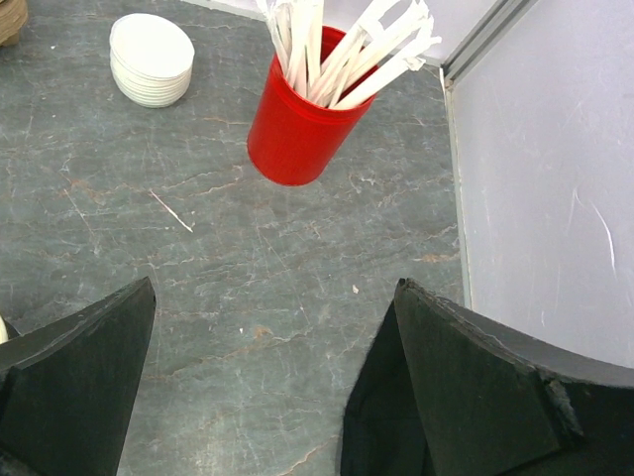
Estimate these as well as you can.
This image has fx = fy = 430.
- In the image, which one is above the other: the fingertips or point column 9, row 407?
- the fingertips
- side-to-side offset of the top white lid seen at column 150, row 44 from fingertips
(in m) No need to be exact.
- left: 0.14 meters
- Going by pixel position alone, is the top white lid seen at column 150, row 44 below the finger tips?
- no
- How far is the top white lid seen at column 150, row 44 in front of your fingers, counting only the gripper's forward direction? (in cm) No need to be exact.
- ~39 centimeters
